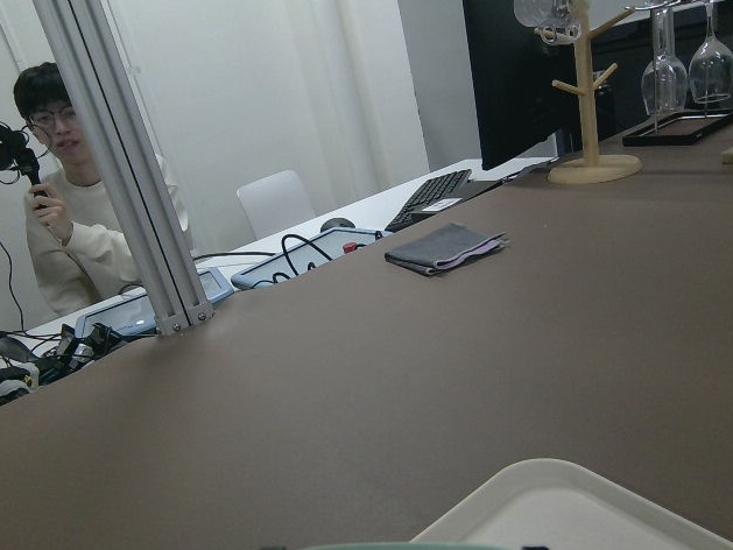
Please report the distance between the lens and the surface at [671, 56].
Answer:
Roughly 1.02 meters from the viewpoint.
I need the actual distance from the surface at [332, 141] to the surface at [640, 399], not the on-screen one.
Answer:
Approximately 2.61 meters.
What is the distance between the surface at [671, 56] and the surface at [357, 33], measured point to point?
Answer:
Somewhere around 1.71 meters.
